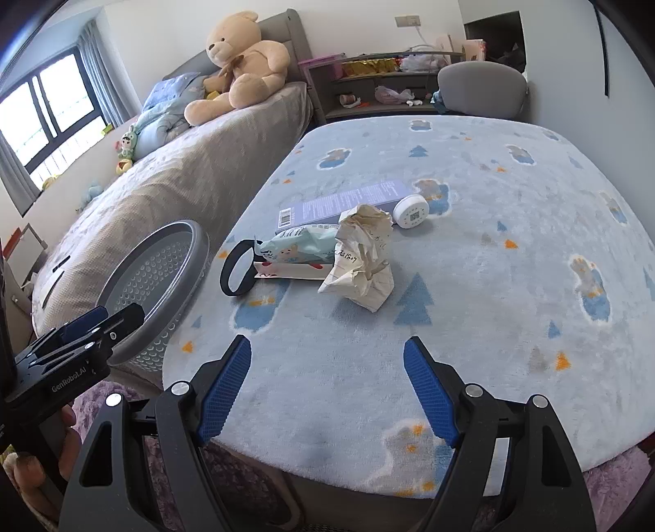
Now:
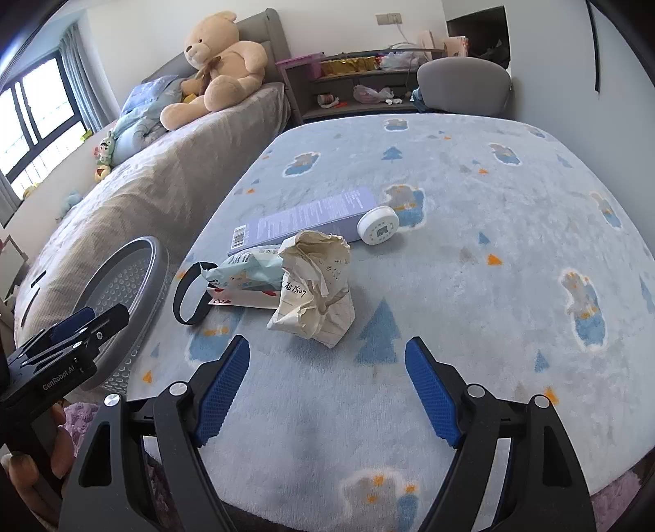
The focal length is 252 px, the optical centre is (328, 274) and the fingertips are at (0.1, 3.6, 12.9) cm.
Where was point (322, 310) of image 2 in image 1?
[368, 276]
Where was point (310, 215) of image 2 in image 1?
[351, 200]
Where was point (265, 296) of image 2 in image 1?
[312, 269]
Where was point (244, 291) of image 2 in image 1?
[291, 265]
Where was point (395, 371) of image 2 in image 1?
[430, 332]
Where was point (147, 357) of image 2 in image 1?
[188, 329]
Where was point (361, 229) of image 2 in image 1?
[396, 214]
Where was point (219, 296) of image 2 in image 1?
[265, 270]
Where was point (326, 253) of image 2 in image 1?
[376, 225]
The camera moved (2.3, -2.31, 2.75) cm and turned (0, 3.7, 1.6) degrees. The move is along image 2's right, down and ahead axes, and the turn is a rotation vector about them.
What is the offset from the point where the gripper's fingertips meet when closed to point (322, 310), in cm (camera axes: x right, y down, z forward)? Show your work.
Same point in image 1: (368, 276)
Lens distortion: small
With the camera's turn undone = (368, 276) rotated by (0, -3.7, -1.6) degrees = (352, 275)
Parallax in y = 275 - 310 = -35 px
Pixels from centre = 275 - 274 = 1 px
Depth = (focal length × move down - pixels from centre × move ahead) / parallax = (252 × (-2.31) - 1 × 2.75) / (-35) = (-582.12 - 2.75) / (-35) = -584.87 / (-35) = 16.7 cm
Right of the camera = (x - centre x) × depth / focal length = (322 - 328) × 16.7 / 252 = -0.4 cm
Down from the camera = (y - centre y) × depth / focal length = (310 - 274) × 16.7 / 252 = 2.4 cm
Offset = (right, down, depth) - fingertips = (-0.4, 2.4, 16.7) - (0.1, 3.6, 12.9) = (-0.5, -1.2, 3.8) cm
Between the fingers? no
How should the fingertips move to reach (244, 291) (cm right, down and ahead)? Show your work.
Same point in image 1: (291, 265)
Lens distortion: too large to triangulate
Depth ≈ 21.8 cm
Right of the camera ≈ -7.6 cm
Down from the camera ≈ 1.6 cm
Offset = (right, down, depth) - fingertips = (-7.6, 1.6, 21.8) - (0.1, 3.6, 12.9) = (-7.7, -2.0, 8.9) cm
Between the fingers? no
